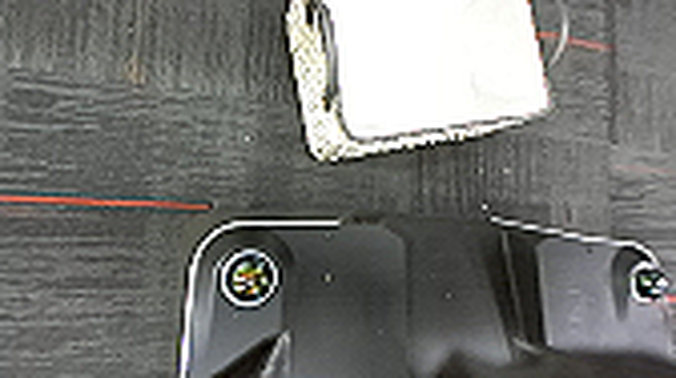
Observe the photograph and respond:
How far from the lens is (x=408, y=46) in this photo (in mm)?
534

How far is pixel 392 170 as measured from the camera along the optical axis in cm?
71.0

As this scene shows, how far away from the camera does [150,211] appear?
0.571 m

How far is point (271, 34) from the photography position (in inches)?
25.49

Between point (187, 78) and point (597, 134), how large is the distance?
3.073ft

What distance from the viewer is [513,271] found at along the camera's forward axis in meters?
0.492

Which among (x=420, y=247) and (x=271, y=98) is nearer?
(x=420, y=247)

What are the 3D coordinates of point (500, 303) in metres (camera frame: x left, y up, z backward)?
(-0.223, -0.139, -0.478)

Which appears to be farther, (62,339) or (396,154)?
(396,154)

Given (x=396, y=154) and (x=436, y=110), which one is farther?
(x=396, y=154)

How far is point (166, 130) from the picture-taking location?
1.923 ft

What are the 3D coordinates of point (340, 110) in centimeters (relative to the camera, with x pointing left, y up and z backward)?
(-0.9, 12.3, -50.3)

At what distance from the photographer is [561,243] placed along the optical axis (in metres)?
0.484

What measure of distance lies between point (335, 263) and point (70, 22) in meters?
0.558

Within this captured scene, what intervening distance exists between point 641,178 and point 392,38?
823mm

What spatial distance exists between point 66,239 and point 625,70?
4.185ft

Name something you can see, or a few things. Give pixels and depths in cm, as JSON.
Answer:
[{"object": "basket", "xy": [424, 74], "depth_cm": 54.0}]

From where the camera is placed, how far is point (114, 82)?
566mm
